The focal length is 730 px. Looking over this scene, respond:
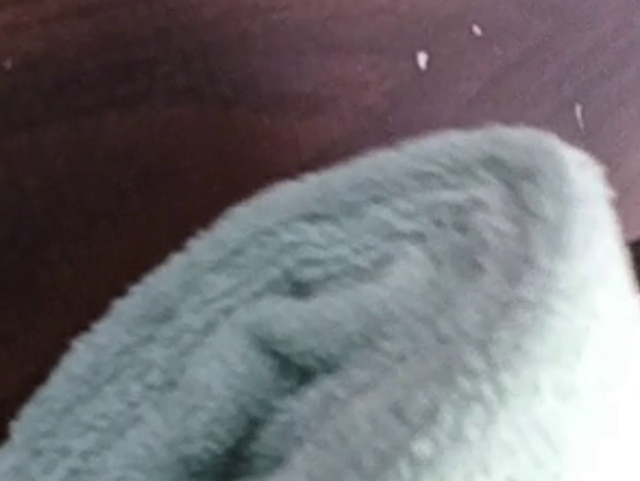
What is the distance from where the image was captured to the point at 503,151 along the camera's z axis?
0.083m

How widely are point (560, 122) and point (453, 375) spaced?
0.126 metres

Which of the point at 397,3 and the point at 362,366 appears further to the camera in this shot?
the point at 397,3

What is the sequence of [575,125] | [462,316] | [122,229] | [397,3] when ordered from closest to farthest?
[462,316], [122,229], [397,3], [575,125]

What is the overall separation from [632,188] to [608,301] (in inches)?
6.13

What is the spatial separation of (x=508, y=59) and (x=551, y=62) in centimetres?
2.1

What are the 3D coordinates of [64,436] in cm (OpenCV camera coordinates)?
(-3.0, 2.3, 8.0)

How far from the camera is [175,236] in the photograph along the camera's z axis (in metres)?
0.100

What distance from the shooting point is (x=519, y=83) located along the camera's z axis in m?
0.163

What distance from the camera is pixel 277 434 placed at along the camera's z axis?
0.077 metres

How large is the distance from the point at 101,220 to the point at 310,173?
3.8cm

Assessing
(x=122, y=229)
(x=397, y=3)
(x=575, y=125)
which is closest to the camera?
(x=122, y=229)

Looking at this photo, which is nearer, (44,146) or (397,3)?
(44,146)

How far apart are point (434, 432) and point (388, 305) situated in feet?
0.053

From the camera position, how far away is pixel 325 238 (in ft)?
0.281

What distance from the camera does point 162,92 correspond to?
0.324 feet

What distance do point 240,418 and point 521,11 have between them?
12.6 centimetres

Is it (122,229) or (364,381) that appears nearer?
(364,381)

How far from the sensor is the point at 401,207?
0.277ft

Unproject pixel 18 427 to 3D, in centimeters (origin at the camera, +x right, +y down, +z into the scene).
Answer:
(-3.7, 2.3, 8.2)

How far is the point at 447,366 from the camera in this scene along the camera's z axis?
69 millimetres

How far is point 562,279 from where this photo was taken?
0.232ft

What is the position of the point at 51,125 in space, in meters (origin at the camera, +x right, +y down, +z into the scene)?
(-0.033, -0.015, 0.087)
